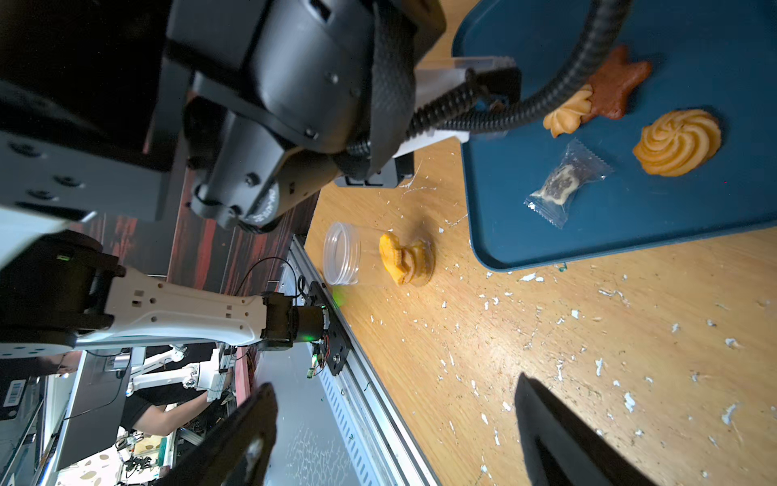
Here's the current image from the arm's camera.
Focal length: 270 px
Operator: In the wrist cam, what up/down offset separates the end effector's pointing axis from the swirl?
Robot: Up 6.2 cm.
Operator: The gripper tips — how far from the blue tray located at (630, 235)?
Robot: 20.8 cm.
Operator: How far ahead of the fingertips, in the direction they point, is the packet?
Robot: 15.4 cm.
Operator: Exercise: find the lateral displacement from the fingertips to the packet.
Robot: Right 13.7 cm.
Operator: How far must I push the gripper forward so the fingertips line up with the swirl?
Robot: 12.4 cm.
Operator: Find the gripper displacement, left-right and up-down in the camera view, that aligns it with the brown star.
Robot: Right 16.5 cm, up 9.5 cm.
Operator: Looking at the image, how far left or right of the fingertips is the swirl?
Robot: Right 18.4 cm.
